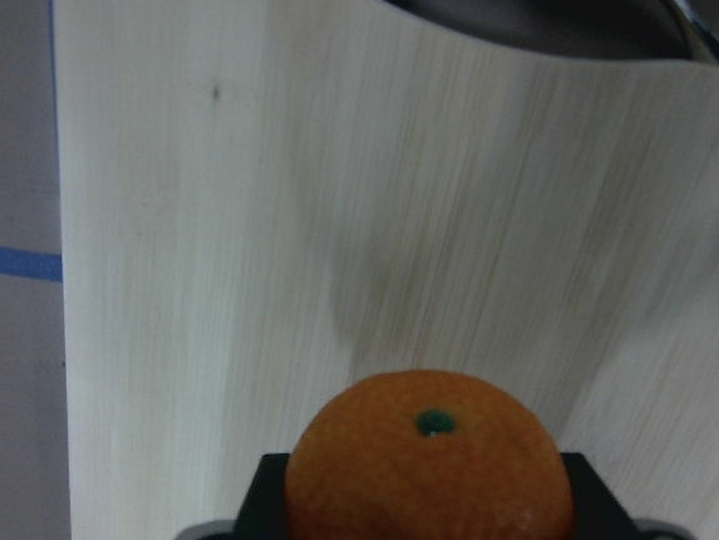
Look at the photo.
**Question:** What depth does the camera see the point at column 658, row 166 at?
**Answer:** Maybe 160 millimetres.

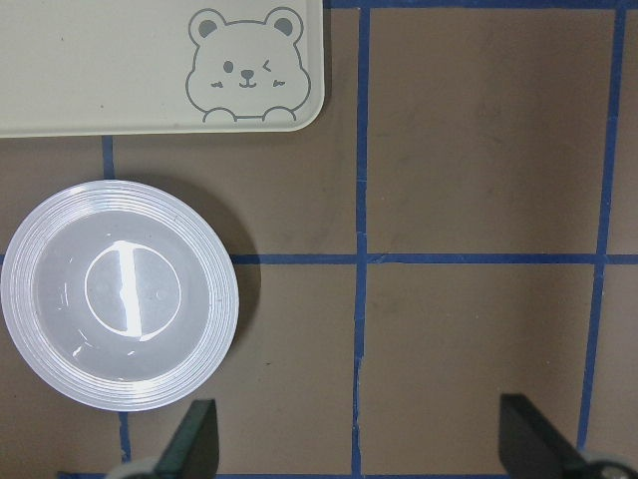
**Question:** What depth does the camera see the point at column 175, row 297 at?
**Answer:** Maybe 459 millimetres.

